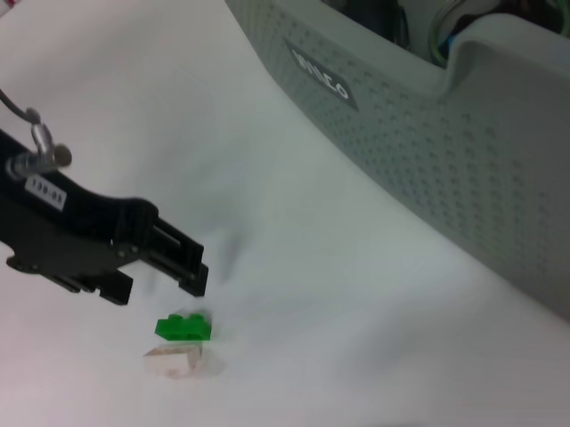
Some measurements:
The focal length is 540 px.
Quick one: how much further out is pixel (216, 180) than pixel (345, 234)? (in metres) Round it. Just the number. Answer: 0.06
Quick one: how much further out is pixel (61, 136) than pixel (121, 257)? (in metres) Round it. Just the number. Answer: 0.22
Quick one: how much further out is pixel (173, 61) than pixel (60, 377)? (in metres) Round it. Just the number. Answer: 0.11
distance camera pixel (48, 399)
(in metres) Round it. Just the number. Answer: 0.37
